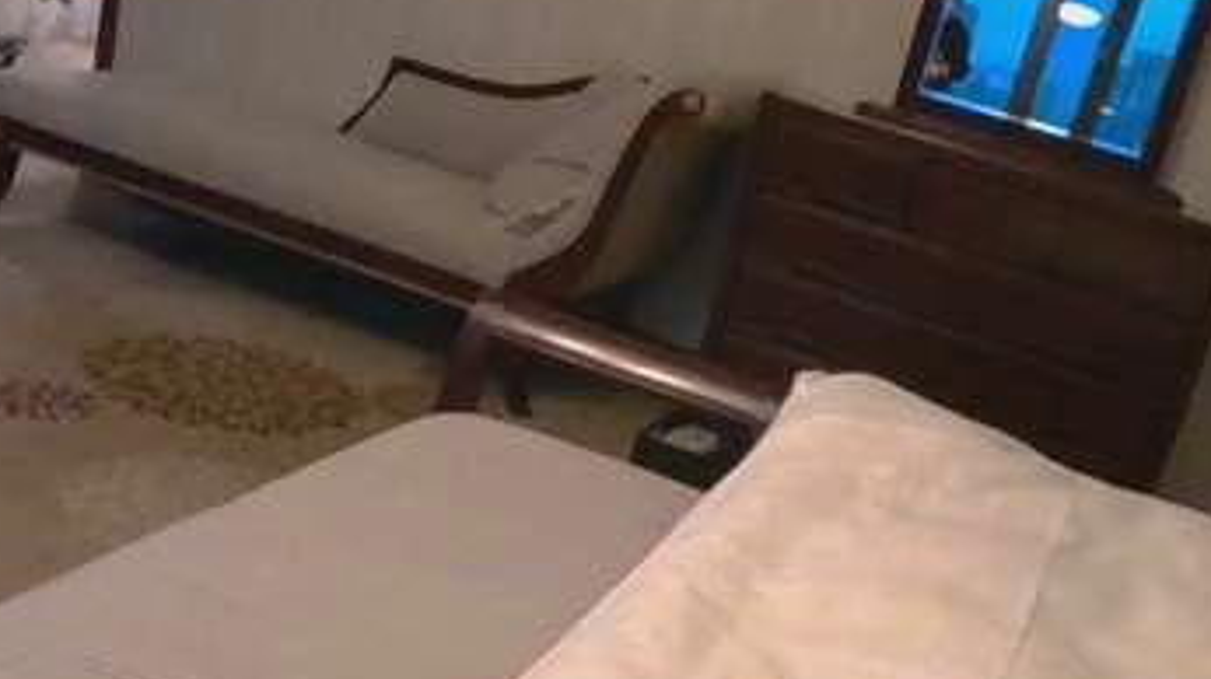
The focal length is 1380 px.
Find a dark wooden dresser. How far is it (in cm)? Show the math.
Pixel: (981, 278)
Edge pixels: (735, 212), (1204, 355)
Apparent size = sqrt((1204 - 735)**2 + (355 - 212)**2) = 490 px
Real size ~ 113.3 cm
Distance from the camera = focal length * real size / apparent size = 1380 * 113.3 / 490 = 319.1 cm
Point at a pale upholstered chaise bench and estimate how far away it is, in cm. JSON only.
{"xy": [313, 176], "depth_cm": 329.3}
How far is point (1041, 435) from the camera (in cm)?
323.6
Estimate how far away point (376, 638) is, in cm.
122.8
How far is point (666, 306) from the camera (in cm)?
369.1
